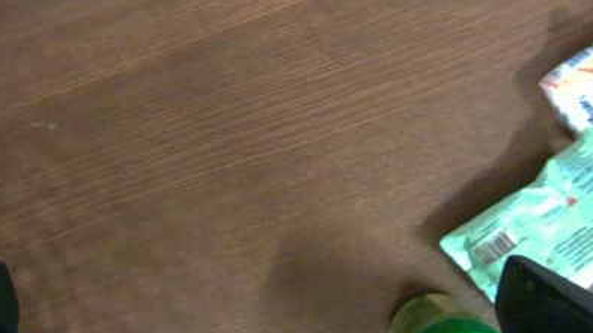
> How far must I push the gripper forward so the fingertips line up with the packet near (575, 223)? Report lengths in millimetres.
Approx. 179 millimetres.
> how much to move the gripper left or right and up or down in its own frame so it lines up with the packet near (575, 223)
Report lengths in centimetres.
Move 20.3 centimetres right and 12.7 centimetres down.
